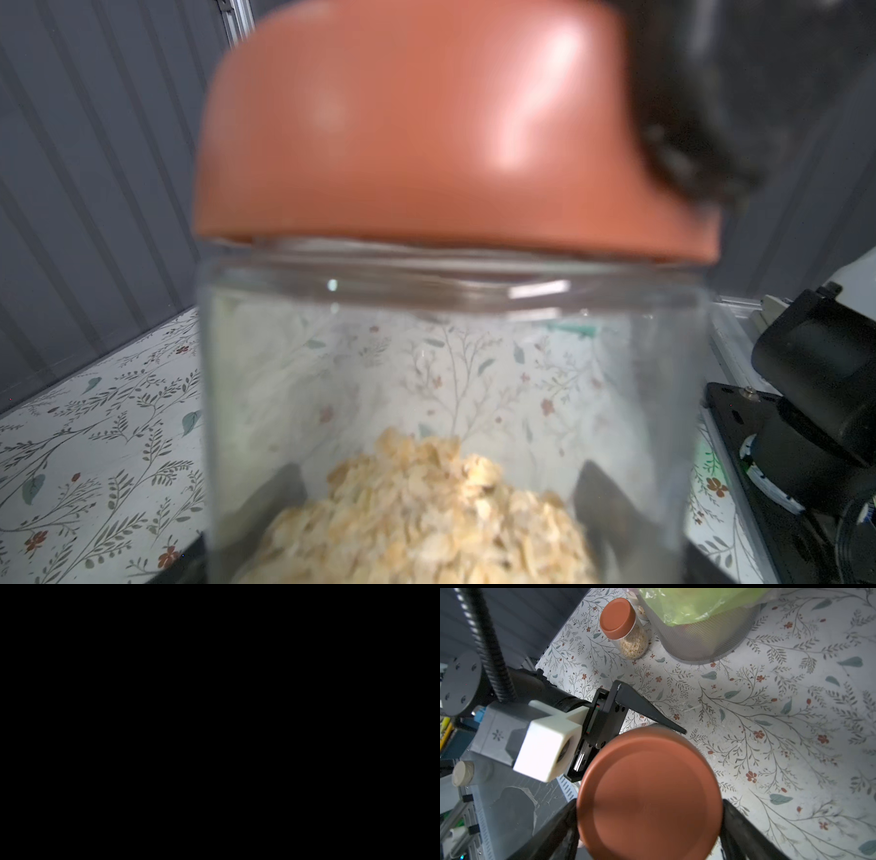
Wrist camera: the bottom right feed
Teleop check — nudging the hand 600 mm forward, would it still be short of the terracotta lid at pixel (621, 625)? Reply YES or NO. NO
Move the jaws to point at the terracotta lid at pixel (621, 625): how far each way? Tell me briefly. 66 mm left and 113 mm up to line up with the terracotta lid at pixel (621, 625).
